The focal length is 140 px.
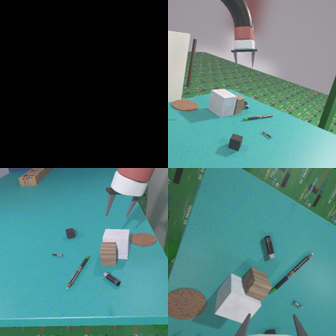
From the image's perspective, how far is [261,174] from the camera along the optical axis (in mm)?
968

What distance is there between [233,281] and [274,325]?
0.733 ft

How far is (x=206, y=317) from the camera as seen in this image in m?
0.362

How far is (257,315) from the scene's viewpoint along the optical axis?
0.386 m

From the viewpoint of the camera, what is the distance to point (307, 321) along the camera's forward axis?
43.0cm

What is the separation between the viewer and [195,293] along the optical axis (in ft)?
1.072

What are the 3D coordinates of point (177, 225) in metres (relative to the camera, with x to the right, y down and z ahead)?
(-0.517, -0.184, 1.033)

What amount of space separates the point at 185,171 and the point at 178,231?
39.4 centimetres

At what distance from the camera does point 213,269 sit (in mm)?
314

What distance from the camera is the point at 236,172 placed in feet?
0.815

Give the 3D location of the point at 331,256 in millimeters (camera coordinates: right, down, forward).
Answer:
(214, 13, 346)

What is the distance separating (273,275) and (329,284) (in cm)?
18.5

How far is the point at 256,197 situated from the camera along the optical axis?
0.268 metres

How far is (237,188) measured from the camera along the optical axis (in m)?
0.258

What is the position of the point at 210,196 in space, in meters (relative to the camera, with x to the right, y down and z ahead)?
(-0.073, -0.100, 0.258)
